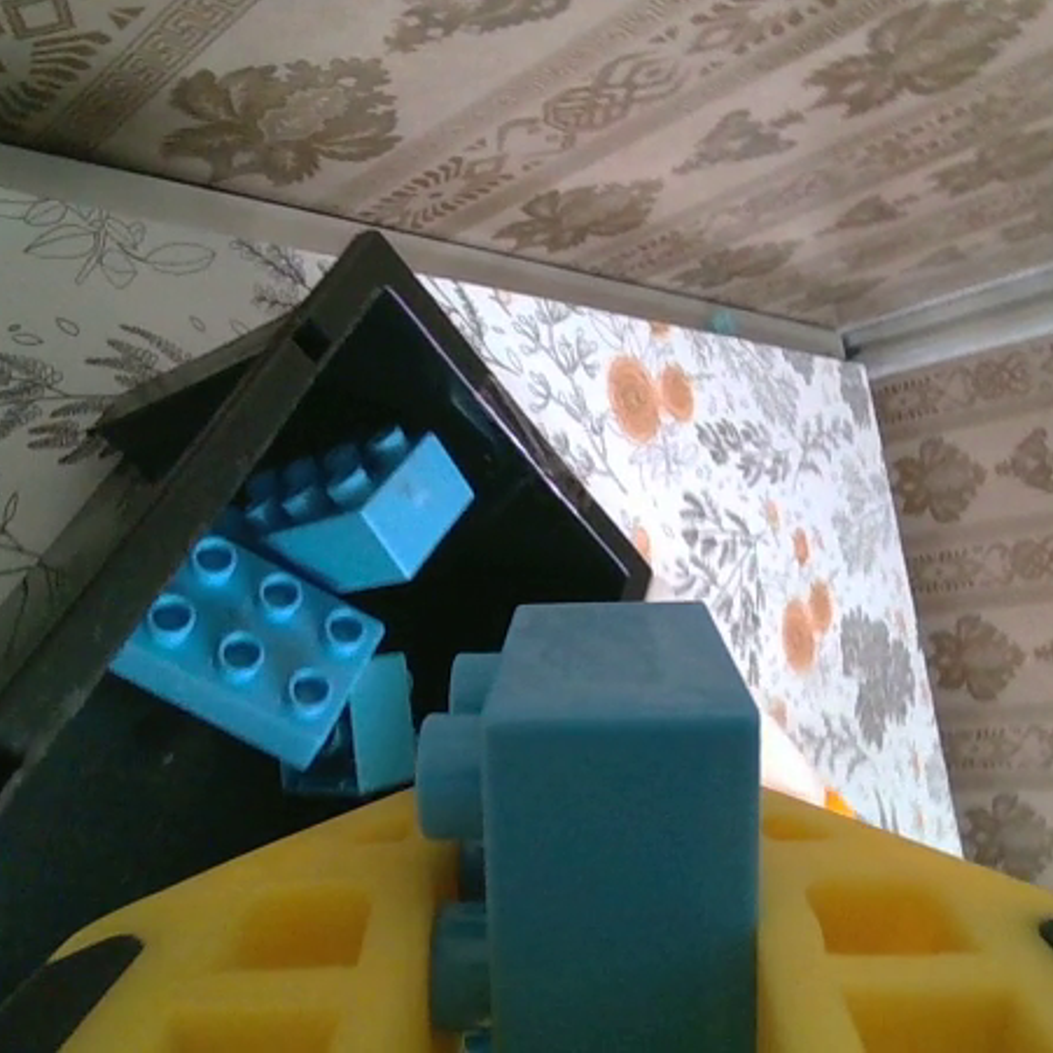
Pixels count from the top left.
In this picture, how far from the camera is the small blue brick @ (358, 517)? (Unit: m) About 0.192 meters.
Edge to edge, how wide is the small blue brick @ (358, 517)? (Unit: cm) About 4.7 centimeters.
